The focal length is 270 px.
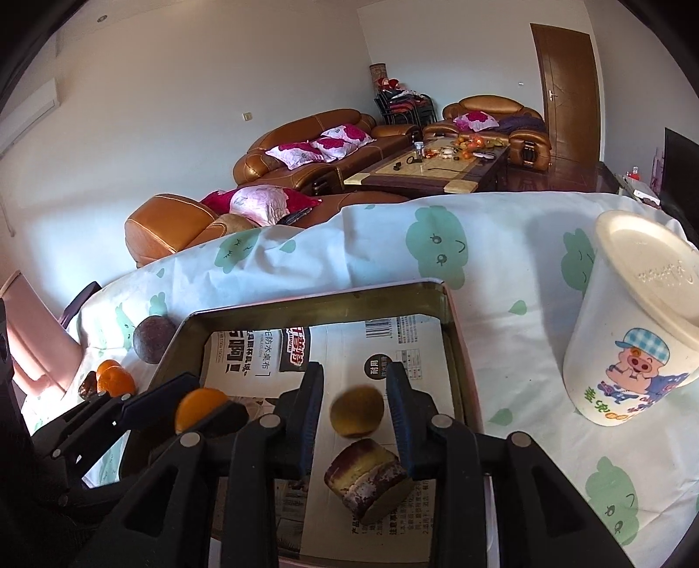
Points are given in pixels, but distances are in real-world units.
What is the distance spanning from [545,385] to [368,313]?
129mm

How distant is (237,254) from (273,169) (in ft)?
7.489

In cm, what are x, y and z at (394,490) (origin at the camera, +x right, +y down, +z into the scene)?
(1.7, 7.8, 8.9)

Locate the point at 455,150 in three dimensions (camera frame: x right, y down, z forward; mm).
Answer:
(712, -1041, 1553)

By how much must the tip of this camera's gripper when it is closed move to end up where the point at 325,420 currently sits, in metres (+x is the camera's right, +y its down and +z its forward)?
(-0.017, 0.036, 0.022)

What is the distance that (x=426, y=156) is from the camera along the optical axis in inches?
62.01

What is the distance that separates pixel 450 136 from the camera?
2.488 metres

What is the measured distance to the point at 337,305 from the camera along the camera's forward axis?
0.177 m

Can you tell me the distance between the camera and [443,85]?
280.5cm

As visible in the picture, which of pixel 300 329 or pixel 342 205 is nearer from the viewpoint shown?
pixel 300 329

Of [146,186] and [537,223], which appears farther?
[146,186]

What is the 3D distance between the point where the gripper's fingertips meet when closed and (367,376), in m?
0.042

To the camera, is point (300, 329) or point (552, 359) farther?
point (300, 329)

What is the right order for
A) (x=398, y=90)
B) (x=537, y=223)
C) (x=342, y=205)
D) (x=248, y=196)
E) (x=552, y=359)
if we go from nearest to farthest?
1. (x=552, y=359)
2. (x=537, y=223)
3. (x=248, y=196)
4. (x=342, y=205)
5. (x=398, y=90)

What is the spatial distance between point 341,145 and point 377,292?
261.9 centimetres

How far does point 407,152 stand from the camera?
5.690 feet

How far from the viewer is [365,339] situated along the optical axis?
0.187 m

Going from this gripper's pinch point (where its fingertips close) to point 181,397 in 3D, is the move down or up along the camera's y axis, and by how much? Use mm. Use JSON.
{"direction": "down", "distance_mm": 23}

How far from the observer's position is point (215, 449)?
0.217ft

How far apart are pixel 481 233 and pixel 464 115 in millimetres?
3495

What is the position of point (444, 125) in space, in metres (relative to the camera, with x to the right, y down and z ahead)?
(1.122, -2.140, 2.613)

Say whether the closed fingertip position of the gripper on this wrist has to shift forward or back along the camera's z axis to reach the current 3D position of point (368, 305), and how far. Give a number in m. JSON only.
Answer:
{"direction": "forward", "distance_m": 0.046}

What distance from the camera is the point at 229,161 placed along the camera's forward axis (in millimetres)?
2173

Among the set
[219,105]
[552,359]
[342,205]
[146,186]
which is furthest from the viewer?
[219,105]

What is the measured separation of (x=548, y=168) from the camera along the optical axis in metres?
2.129

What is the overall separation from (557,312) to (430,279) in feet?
0.338

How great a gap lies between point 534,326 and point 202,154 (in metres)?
2.708
